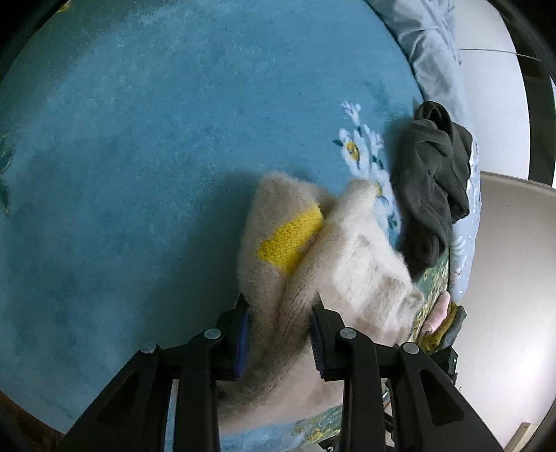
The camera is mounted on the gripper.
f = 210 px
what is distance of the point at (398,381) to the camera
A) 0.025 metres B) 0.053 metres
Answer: B
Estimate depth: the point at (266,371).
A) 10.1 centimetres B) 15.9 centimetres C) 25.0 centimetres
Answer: A
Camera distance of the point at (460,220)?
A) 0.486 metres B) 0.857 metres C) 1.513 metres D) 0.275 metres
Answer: A
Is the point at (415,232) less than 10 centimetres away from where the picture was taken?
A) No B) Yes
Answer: A
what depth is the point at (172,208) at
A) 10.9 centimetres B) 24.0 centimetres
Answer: A
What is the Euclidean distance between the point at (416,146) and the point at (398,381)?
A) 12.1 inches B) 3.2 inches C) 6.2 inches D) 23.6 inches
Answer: A
